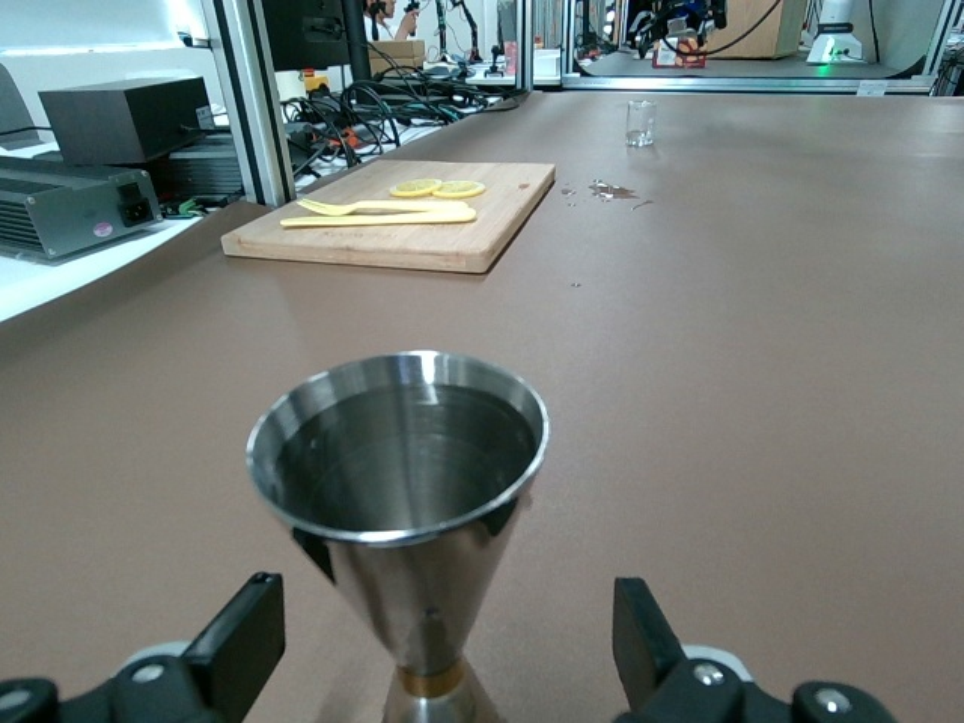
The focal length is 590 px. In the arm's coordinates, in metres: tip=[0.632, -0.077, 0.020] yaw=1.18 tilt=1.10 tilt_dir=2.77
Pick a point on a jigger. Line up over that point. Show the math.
Jigger: pixel (396, 463)
Going straight down, the gripper lands at: (450, 587)
Error right in the picture ≈ -0.008 m
Error up in the picture ≈ -0.011 m, after correcting for the viewing angle (in raw pixels, the point is above the landing spot)
Picture right, in the arm's axes = (cos(yaw), sin(yaw)) = (cos(1.18), sin(1.18)) = (0.381, 0.925)
Picture up, in the arm's axes = (-sin(yaw), cos(yaw)) = (-0.925, 0.381)
Move = error right × picture right + error up × picture up = -0.008 × (0.381, 0.925) + (-0.011) × (-0.925, 0.381) = (0.007, -0.012) m
Target = tip + move = (0.632, -0.077) + (0.007, -0.012) = (0.639, -0.089) m
Distance to move = √(0.007² + (-0.012)²) = 0.014 m
Already lined up (within 0.02 m)? 0.014 < 0.02, so yes
